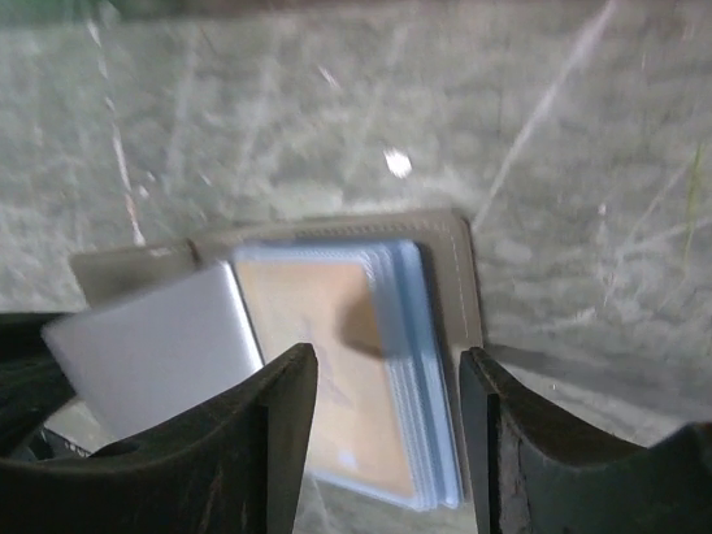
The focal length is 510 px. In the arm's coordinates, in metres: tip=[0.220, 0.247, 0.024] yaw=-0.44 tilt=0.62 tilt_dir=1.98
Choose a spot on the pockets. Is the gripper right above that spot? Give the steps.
Pockets: pixel (417, 361)
Going straight down, the gripper lands at: (406, 340)
Gap right in the image ≈ 0.003 m
Gap up in the image ≈ -0.008 m
Image right, in the arm's axes = (cos(yaw), sin(yaw)) = (cos(-0.44), sin(-0.44)) = (0.905, -0.426)
Image up, in the arm's axes = (-sin(yaw), cos(yaw)) = (0.426, 0.905)
Move = gap right · image right + gap up · image up = 0.003 · (0.905, -0.426) + (-0.008) · (0.426, 0.905) = (-0.001, -0.009) m
New position = tip + move = (0.220, 0.247) + (-0.001, -0.009) = (0.219, 0.238) m
Length of the move = √((-0.001)² + (-0.009)²) = 0.009 m
Lined up (within 0.02 m)? 0.009 < 0.02, so yes
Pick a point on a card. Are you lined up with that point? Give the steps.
Card: pixel (326, 374)
Going straight down, the gripper lands at: (406, 340)
Gap right in the image ≈ -0.030 m
Gap up in the image ≈ -0.022 m
Image right, in the arm's axes = (cos(yaw), sin(yaw)) = (cos(-0.44), sin(-0.44)) = (0.905, -0.426)
Image up, in the arm's axes = (-sin(yaw), cos(yaw)) = (0.426, 0.905)
Move = gap right · image right + gap up · image up = -0.030 · (0.905, -0.426) + (-0.022) · (0.426, 0.905) = (-0.037, -0.007) m
New position = tip + move = (0.220, 0.247) + (-0.037, -0.007) = (0.183, 0.240) m
Length of the move = √((-0.037)² + (-0.007)²) = 0.038 m
Lined up (within 0.02 m)? 0.038 ≥ 0.02, so no
